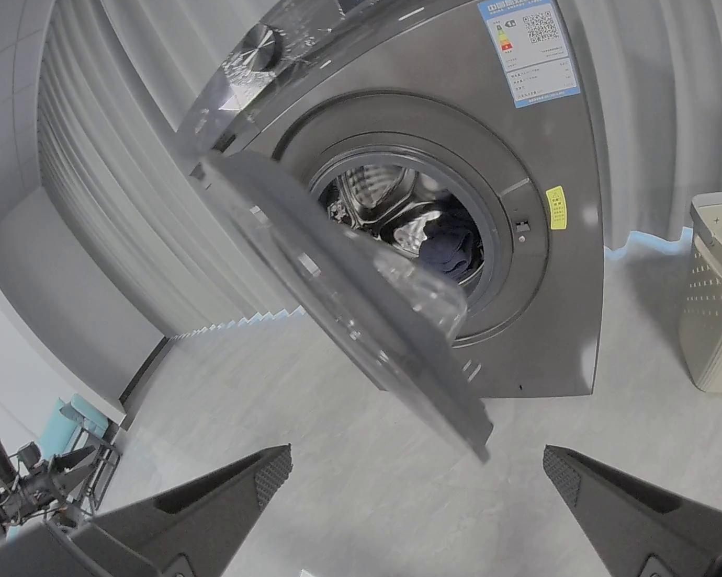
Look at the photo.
**Question:** How much distance separates the camera from the drum @ (421, 223) (millimetres)?
**Answer:** 694mm.

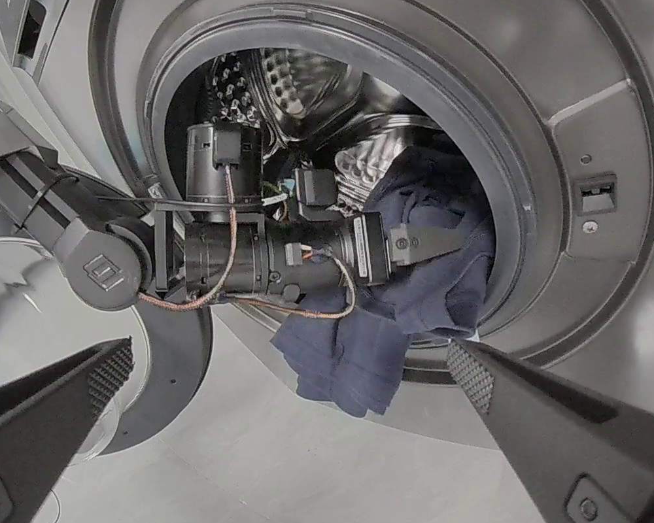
**Question:** How much distance separates the camera from the spot at (299, 289) (millimetres)?
**Answer:** 234mm.

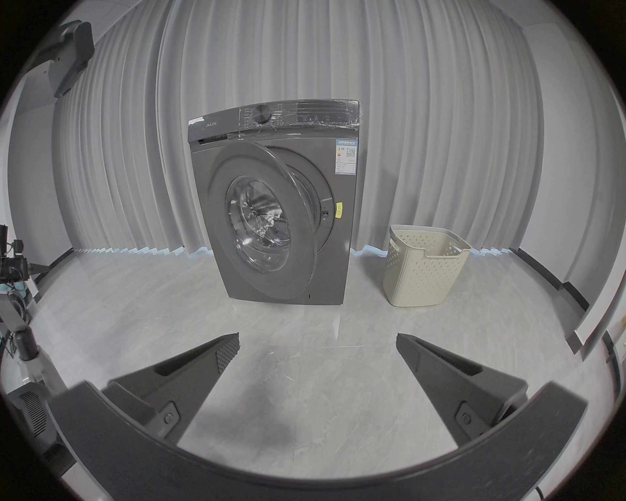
**Question:** How much distance separates the camera from the dark grey washing machine @ (333, 215) (millimetres)?
**Answer:** 585mm.

